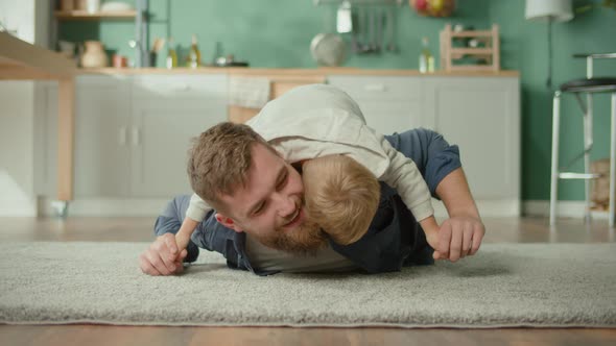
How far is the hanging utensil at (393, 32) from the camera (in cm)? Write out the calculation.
Edges: (391, 6), (393, 53)
Real size ≈ 32.9 cm
Size in the image = √((393 − 391)² + (53 − 6)²) = 47 px
Focal length ≈ 630 px
Depth = focal length × real size ÷ size in the image = 630 × 32.9 ÷ 47 = 441.0 cm
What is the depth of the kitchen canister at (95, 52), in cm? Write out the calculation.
Edges: (80, 58), (108, 58)
Real size ≈ 18.6 cm
Size in the image = 108 − 80 = 28 px
Depth = focal length × real size ÷ size in the image = 630 × 18.6 ÷ 28 = 418.5 cm
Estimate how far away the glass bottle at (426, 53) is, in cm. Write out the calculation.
Edges: (427, 37), (426, 73)
Real size ≈ 24.5 cm
Size in the image = √((427 − 426)² + (73 − 37)²) = 36 px
Depth = focal length × real size ÷ size in the image = 630 × 24.5 ÷ 36 = 428.8 cm
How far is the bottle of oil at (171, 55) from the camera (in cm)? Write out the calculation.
Edges: (169, 38), (169, 69)
Real size ≈ 20.9 cm
Size in the image = 69 − 38 = 31 px
Depth = focal length × real size ÷ size in the image = 630 × 20.9 ÷ 31 = 424.7 cm
